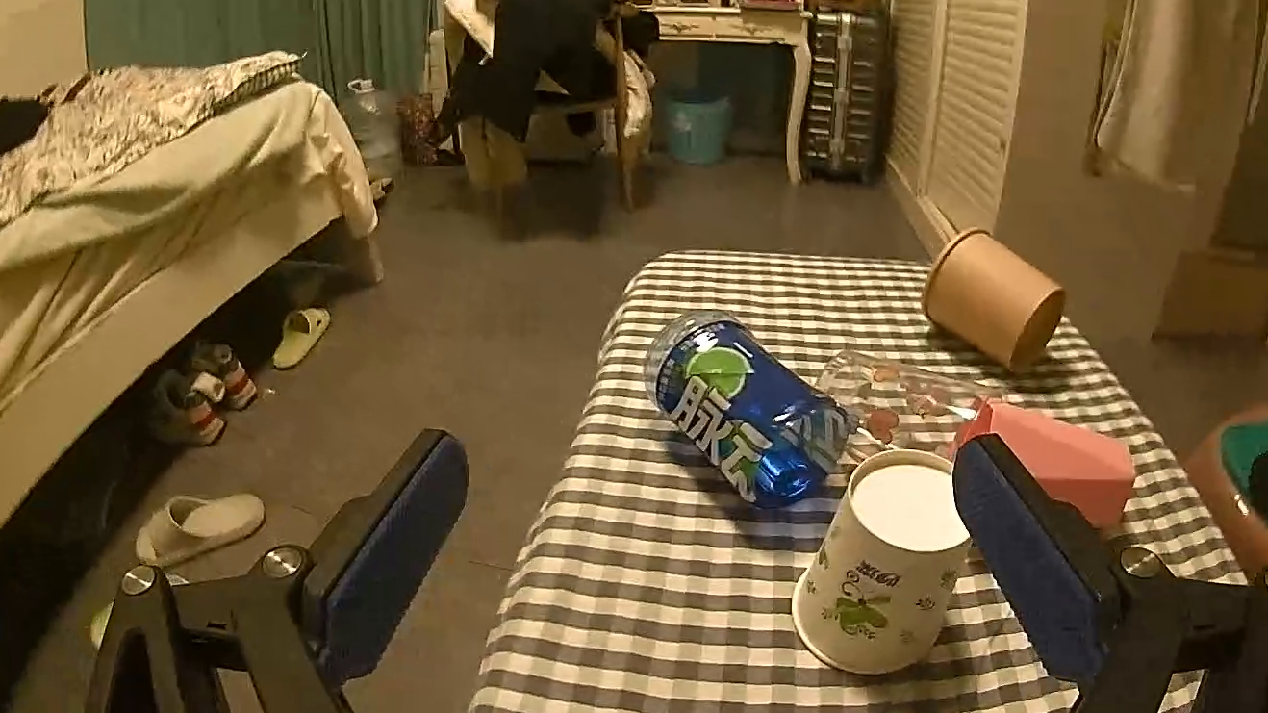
Question: I need to know which is nearer the camera, the brown paper tub or the white paper cup seen at (873, 597). Reply in plain English.
Answer: It looks like the white paper cup is nearer.

Question: Distance between the white paper cup seen at (873, 597) and the pink wedge-shaped box seen at (1080, 467) please
I need it in cm. Reply in plain English.
Answer: Approximately 13.8 cm.

Question: Determine the physical width of the blue can. I need it in cm. Reply in plain English.
Answer: The blue can: about 6.1 cm.

Question: What is the depth value of the blue can in cm? Reply in plain English.
Answer: Depth: 26.6 cm.

